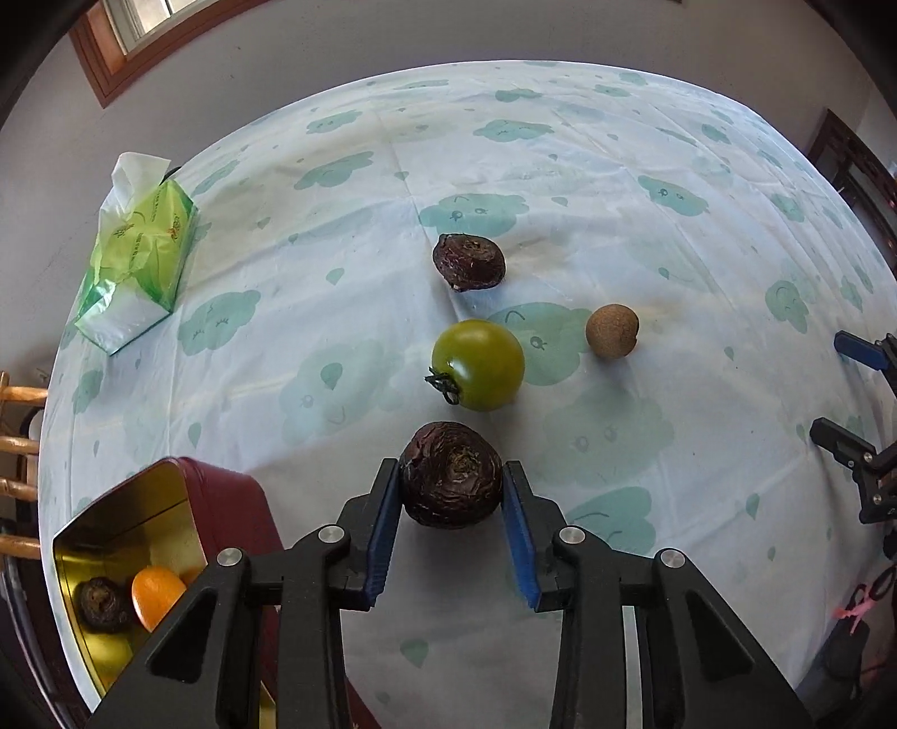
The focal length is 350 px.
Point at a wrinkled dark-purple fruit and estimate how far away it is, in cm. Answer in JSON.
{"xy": [451, 476], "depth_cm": 10.5}
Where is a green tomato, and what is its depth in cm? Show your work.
Pixel: (479, 365)
Edge pixels: (432, 351), (523, 378)
Size in the image = √((523 − 432)² + (378 − 351)²) = 95 px
True size ≈ 3.6 cm
Distance from the camera = focal length × true size ÷ size in the image = 350 × 3.6 ÷ 95 = 13.3 cm
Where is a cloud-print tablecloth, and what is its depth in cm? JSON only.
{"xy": [616, 185], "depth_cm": 20.1}
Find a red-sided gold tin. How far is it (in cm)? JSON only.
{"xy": [167, 504], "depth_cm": 12.9}
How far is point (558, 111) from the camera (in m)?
0.255
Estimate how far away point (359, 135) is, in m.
0.255
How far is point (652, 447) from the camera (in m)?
0.133
